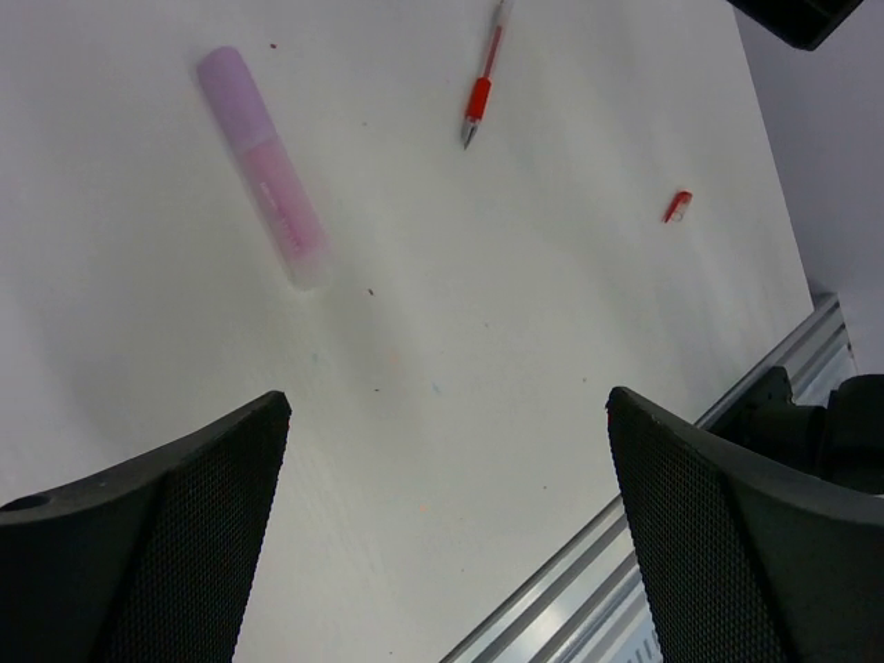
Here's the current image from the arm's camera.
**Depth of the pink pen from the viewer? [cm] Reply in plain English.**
In camera coordinates, the pink pen has a depth of 25.5 cm.

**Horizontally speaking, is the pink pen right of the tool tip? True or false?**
False.

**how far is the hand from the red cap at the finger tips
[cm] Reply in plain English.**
Distance from the claw tips to the red cap is estimated at 41.6 cm.

